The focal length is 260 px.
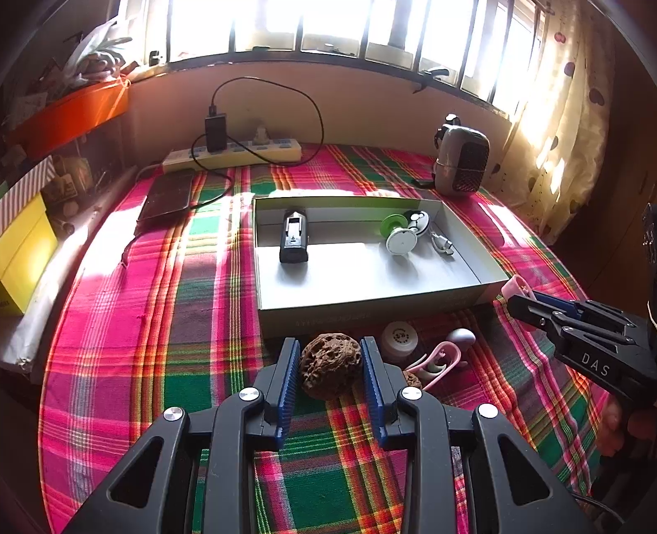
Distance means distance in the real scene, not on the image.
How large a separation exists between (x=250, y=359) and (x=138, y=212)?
0.283 m

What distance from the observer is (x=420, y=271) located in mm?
258

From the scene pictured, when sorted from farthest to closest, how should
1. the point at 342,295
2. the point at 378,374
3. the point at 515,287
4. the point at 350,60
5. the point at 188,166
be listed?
the point at 350,60 > the point at 188,166 > the point at 342,295 > the point at 515,287 > the point at 378,374

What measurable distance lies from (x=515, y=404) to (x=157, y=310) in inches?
12.70

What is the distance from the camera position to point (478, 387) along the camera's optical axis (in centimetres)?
16.7

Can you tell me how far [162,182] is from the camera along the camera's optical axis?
331 millimetres

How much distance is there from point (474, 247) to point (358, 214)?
0.145 m

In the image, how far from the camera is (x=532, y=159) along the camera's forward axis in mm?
563

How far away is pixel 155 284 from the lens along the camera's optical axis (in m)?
0.204

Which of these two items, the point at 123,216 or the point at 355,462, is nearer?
the point at 355,462

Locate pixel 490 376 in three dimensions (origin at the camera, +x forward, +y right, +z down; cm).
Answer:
(17.5, 14.2, 9.3)

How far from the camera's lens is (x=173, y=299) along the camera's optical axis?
0.638 feet

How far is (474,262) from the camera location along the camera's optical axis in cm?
26.7

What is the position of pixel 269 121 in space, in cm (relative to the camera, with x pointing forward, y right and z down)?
(48.4, -12.8, -31.8)

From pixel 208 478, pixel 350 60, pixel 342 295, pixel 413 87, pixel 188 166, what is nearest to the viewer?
pixel 208 478

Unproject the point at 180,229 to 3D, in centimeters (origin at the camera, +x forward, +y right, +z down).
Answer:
(26.3, -17.5, -4.6)

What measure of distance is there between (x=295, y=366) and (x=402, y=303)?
0.111m

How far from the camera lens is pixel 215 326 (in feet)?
0.603

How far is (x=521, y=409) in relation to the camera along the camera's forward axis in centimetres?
14.9

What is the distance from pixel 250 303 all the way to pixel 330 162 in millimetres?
350

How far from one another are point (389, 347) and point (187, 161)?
42.5cm

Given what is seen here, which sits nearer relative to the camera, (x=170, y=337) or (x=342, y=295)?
(x=170, y=337)

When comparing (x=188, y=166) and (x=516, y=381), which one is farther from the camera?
(x=188, y=166)
